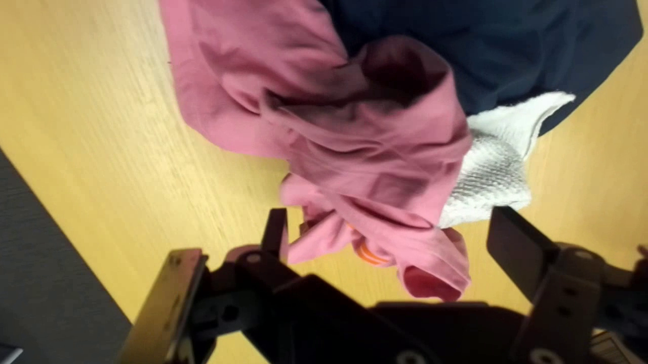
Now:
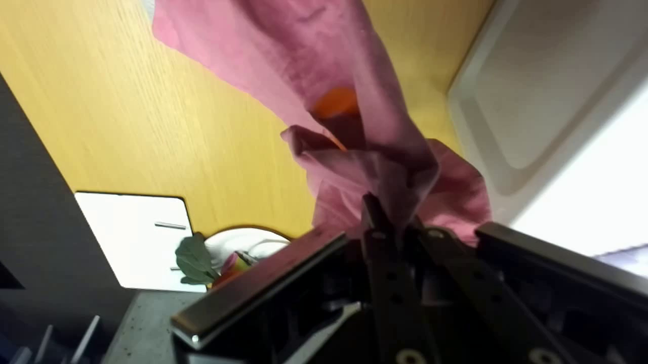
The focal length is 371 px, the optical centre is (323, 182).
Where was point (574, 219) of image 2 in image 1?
out of view
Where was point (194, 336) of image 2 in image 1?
on the gripper
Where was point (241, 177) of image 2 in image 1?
hidden
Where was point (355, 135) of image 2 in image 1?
moved
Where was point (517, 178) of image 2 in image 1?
out of view
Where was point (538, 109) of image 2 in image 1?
out of view
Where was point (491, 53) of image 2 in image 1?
out of view
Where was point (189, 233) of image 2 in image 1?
out of view
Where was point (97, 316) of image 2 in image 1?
out of view
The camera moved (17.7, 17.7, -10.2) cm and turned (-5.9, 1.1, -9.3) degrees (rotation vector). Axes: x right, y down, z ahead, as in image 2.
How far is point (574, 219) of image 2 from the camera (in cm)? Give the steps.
In image 1: out of view, so can't triangulate
Depth ≈ 27.0 cm
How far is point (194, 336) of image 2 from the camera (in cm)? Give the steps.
In image 1: it moves with the camera, so can't triangulate
Depth ≈ 8.1 cm
